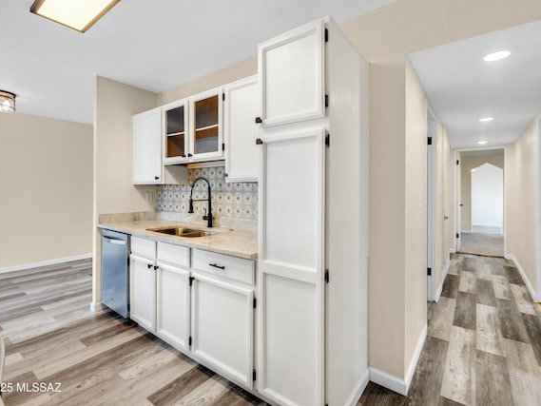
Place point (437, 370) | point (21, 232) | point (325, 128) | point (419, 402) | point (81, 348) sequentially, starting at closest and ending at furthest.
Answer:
1. point (325, 128)
2. point (419, 402)
3. point (437, 370)
4. point (81, 348)
5. point (21, 232)

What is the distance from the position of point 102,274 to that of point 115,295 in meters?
0.35

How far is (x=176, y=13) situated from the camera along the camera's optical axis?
202 cm

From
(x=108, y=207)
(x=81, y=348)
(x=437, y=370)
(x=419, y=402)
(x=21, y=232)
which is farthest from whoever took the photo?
(x=21, y=232)

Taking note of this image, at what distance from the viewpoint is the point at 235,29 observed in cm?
219

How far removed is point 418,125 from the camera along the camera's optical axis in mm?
2132

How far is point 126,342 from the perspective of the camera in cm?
246

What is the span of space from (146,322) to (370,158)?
2.29 metres

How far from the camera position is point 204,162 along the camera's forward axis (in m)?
2.84

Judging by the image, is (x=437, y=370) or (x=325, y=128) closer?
(x=325, y=128)

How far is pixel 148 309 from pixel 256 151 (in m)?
1.64

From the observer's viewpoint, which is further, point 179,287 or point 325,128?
point 179,287

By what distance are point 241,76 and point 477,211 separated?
9914 mm

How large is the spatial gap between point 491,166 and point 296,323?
10216 millimetres

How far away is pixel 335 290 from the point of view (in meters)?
1.48

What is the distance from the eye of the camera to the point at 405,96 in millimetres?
1750

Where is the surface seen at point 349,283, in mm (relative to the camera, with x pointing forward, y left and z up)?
(1641, -464, -473)

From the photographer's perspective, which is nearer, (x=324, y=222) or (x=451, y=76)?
(x=324, y=222)

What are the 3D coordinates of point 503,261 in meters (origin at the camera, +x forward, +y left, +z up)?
(4.80, -4.09, -1.03)

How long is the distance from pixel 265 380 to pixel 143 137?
2772 mm

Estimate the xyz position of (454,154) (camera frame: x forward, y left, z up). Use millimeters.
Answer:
(5406, -3601, 949)

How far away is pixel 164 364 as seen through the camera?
2147 mm

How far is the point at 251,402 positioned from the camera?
175 cm
